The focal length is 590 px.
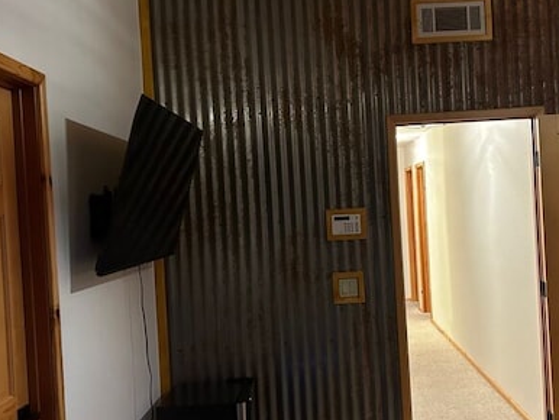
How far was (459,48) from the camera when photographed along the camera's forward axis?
3307 mm

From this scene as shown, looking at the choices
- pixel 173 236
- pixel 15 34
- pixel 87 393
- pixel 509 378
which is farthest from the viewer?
pixel 509 378

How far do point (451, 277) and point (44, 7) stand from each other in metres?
5.03

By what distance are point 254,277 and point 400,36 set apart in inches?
63.5

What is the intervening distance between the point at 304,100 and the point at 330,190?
534mm

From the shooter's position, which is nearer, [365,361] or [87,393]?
[87,393]

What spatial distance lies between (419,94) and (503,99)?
1.61 ft

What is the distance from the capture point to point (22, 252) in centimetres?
207

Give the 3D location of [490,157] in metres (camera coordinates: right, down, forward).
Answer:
(1.63, -0.41, 4.40)

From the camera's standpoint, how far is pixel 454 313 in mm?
6085

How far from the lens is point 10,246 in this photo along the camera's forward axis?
2001 mm

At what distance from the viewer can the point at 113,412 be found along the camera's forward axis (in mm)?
2641

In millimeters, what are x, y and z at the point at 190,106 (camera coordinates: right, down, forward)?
(-500, -590, 3427)

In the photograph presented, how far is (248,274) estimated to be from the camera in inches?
134

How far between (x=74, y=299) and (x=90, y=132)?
0.71 metres

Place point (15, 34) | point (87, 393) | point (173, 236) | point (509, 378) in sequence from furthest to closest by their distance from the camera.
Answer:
point (509, 378)
point (173, 236)
point (87, 393)
point (15, 34)

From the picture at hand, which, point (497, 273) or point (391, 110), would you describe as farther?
point (497, 273)

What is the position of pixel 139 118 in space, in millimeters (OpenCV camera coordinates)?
(-510, -340, 2240)

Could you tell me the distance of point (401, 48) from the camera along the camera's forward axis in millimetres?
3325

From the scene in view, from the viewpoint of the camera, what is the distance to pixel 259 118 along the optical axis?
3.39 meters

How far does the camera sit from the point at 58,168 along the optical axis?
223cm

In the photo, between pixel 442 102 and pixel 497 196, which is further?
pixel 497 196

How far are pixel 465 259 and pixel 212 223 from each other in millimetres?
2980
